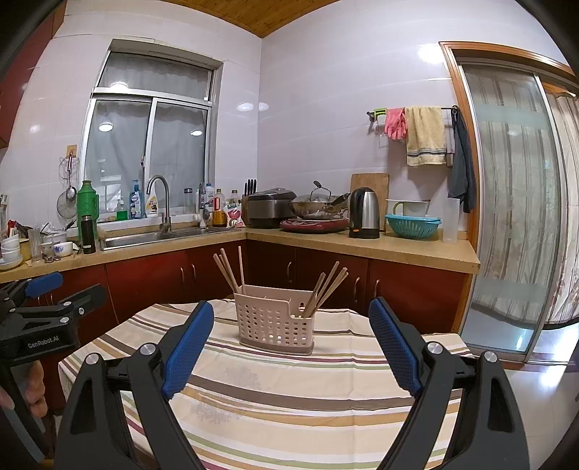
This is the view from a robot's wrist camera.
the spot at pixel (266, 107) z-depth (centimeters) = 178
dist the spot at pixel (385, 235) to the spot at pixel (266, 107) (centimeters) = 159
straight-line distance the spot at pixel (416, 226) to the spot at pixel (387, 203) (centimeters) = 33
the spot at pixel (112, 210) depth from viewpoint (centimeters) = 117
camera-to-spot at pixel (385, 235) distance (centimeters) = 107
